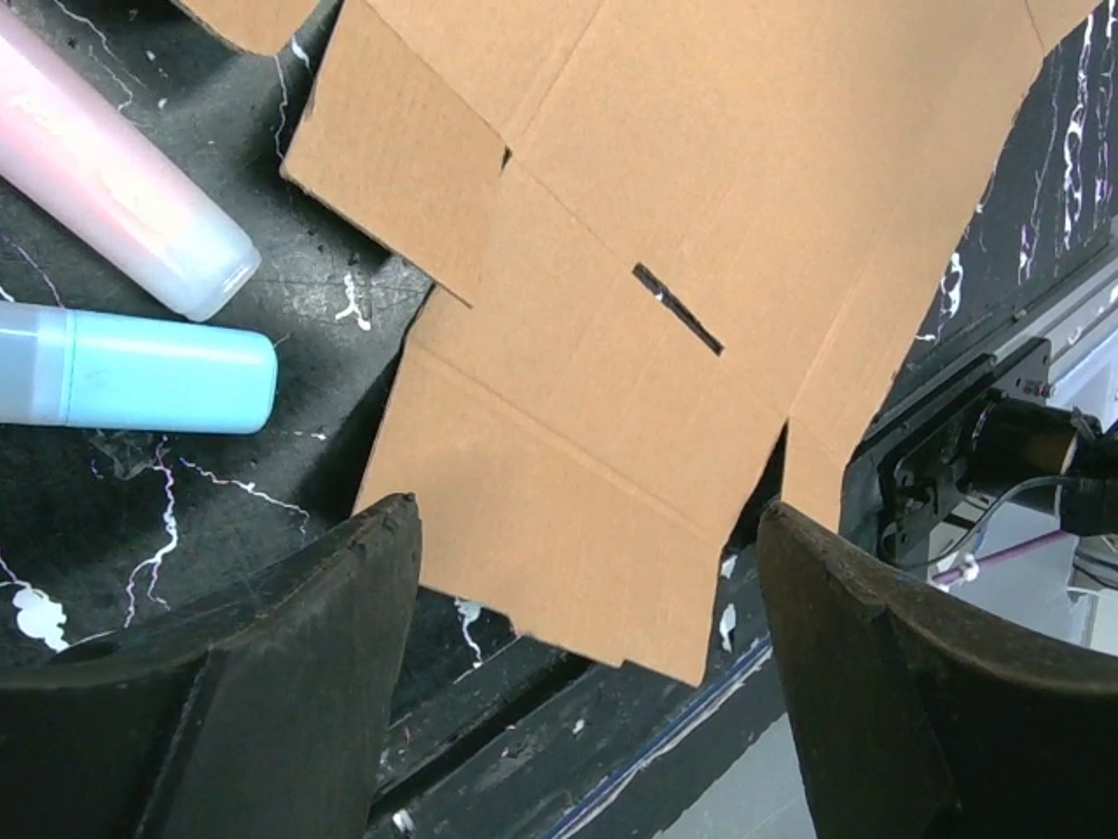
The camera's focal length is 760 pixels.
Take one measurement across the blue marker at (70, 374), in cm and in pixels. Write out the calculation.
Actual size ≈ 2.3 cm
Endpoints: (67, 425), (75, 311)
Apparent size = √((75 − 67)² + (425 − 311)²) = 114 px
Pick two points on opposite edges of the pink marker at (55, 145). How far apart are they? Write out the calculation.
Actual size ≈ 2.3 cm
Endpoints: (21, 189), (97, 92)
Apparent size = √((97 − 21)² + (189 − 92)²) = 123 px
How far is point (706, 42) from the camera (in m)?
0.252
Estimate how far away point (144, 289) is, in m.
0.166
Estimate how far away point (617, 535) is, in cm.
26.9
